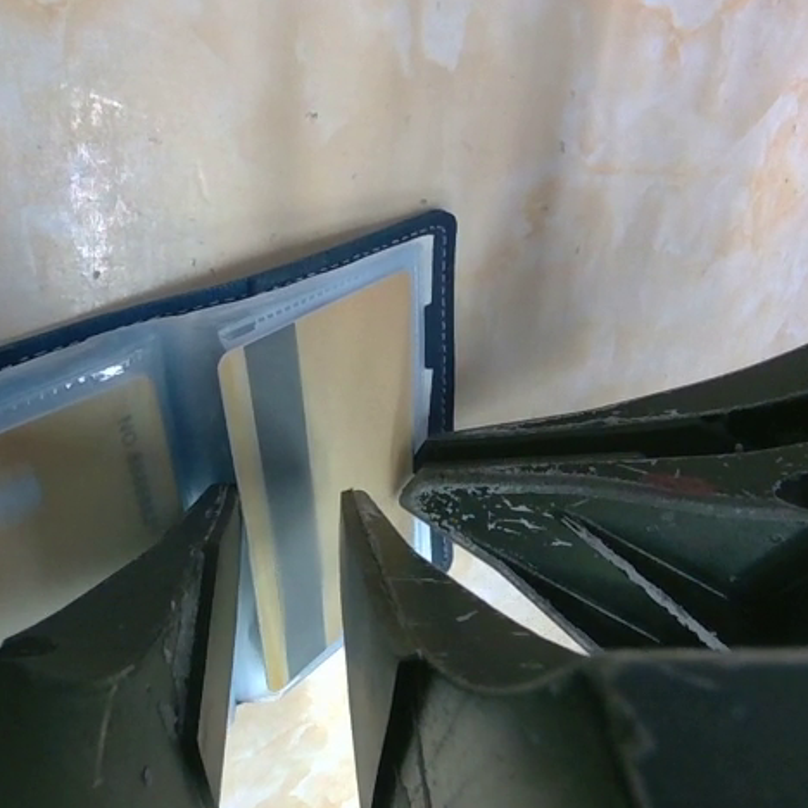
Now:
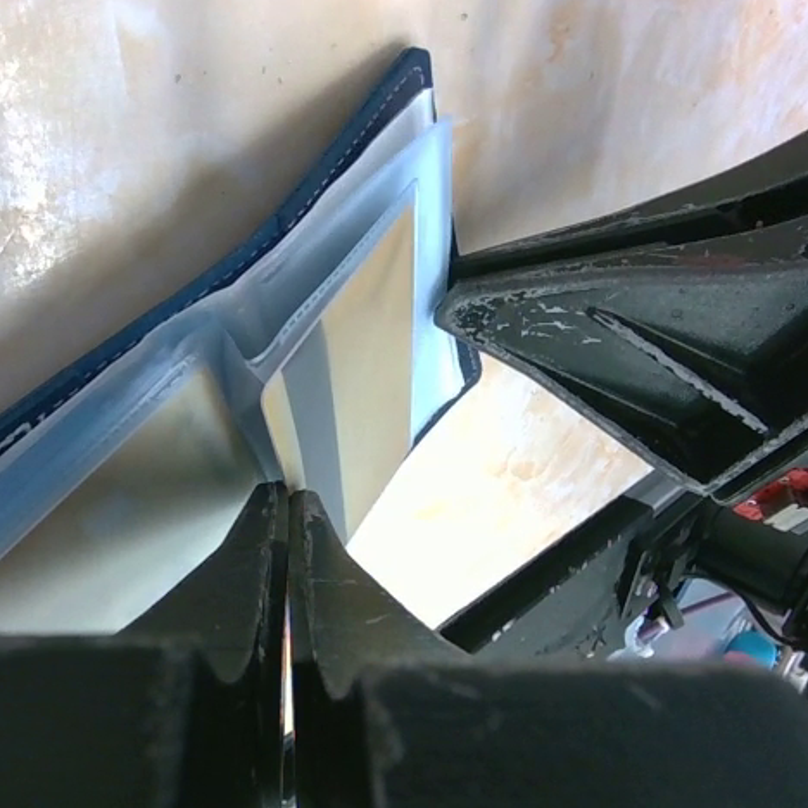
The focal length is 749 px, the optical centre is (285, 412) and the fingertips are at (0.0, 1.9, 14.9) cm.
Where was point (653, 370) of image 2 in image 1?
[627, 583]
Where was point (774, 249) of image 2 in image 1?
[748, 480]
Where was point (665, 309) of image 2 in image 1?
[637, 523]
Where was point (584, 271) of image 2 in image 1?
[549, 475]
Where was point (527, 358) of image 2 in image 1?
[495, 552]
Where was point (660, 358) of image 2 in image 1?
[631, 574]
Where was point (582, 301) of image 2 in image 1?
[549, 503]
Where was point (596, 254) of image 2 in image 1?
[565, 456]
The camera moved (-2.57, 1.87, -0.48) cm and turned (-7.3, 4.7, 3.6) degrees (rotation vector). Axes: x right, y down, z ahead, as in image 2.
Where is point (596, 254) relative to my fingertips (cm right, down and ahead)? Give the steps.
Match in image 1: (565, 456)
Lens distortion: small
With the camera's turn undone = (565, 456) rotated by (7.3, -4.7, -3.6) degrees = (497, 345)
Shift in x = 497 - 596 = -99 px
Pixels from centre = 497 - 285 = 212 px
Depth = (focal length × move right - pixels from centre × move ahead) / shift = (749 × (-2.57) - 212 × (-0.48)) / (-99) = (-1924.93 - (-101.76)) / (-99) = -1823.17 / (-99) = 18.4 cm
Right of the camera = (x - centre x) × depth / focal length = (596 - 285) × 18.4 / 749 = 7.6 cm
Down from the camera = (y - centre y) × depth / focal length = (254 - 412) × 18.4 / 749 = -3.9 cm
Offset = (right, down, depth) - fingertips = (7.6, -3.9, 18.4) - (0.0, 1.9, 14.9) = (7.6, -5.8, 3.5) cm
Would the fingertips close on that exact spot? no
